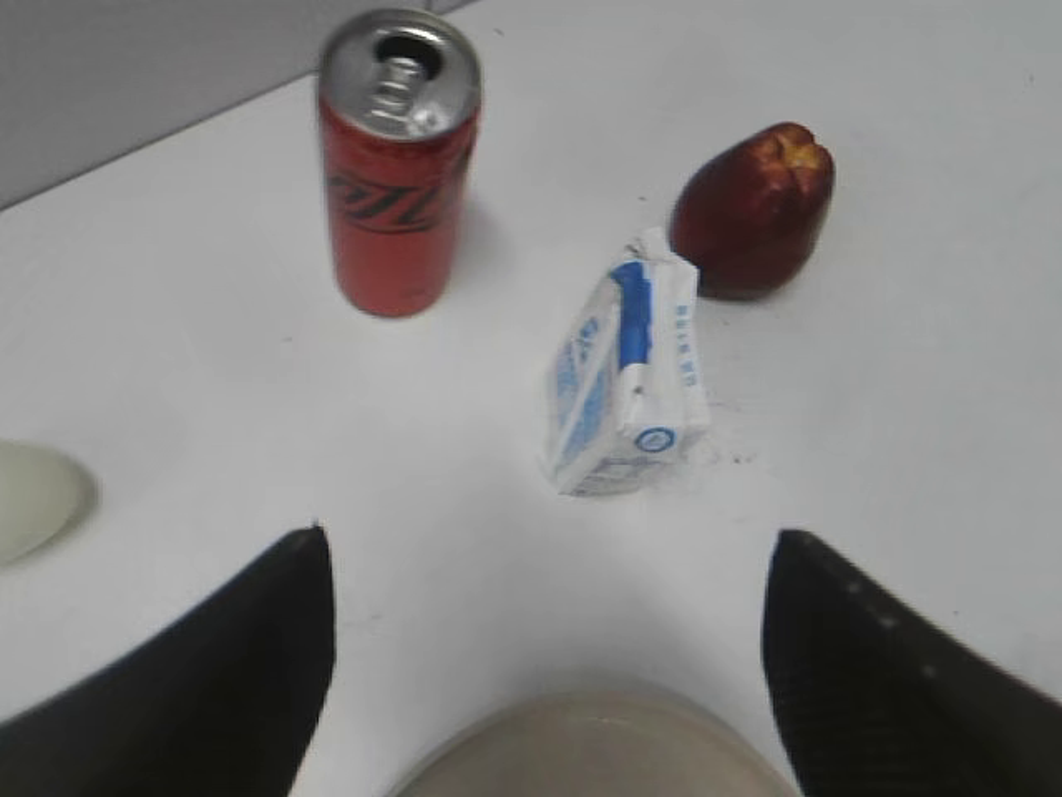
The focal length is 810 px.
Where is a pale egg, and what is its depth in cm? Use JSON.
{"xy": [30, 500], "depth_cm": 32.8}
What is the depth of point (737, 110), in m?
0.481
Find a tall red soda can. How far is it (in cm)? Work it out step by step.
Position in the image: (395, 165)
Opposite edges: (322, 163), (470, 163)
Size in pixels = 470 − 322 = 148 px
Actual size ≈ 5.3 cm
Depth = focal length × actual size ÷ size in pixels = 810 × 5.3 ÷ 148 = 29.0 cm
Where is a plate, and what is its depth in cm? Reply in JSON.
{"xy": [596, 754], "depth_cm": 31.7}
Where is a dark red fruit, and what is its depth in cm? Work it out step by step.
Position in the image: (750, 210)
Opposite edges: (719, 154), (797, 272)
Size in pixels = √((797 − 719)² + (272 − 154)²) = 141 px
Actual size ≈ 6.8 cm
Depth = focal length × actual size ÷ size in pixels = 810 × 6.8 ÷ 141 = 39.1 cm
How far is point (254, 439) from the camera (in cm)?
35.6
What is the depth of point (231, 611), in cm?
9.2
